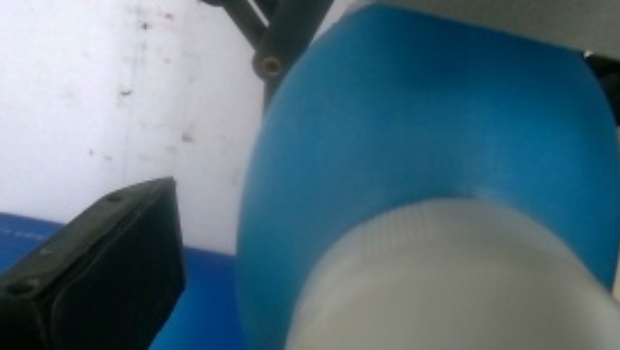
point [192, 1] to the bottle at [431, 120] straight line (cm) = 28.0
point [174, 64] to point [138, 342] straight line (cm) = 25.6
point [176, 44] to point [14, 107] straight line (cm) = 12.3
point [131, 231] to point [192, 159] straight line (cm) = 25.4
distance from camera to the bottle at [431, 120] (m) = 0.071
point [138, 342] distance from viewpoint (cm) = 10.1
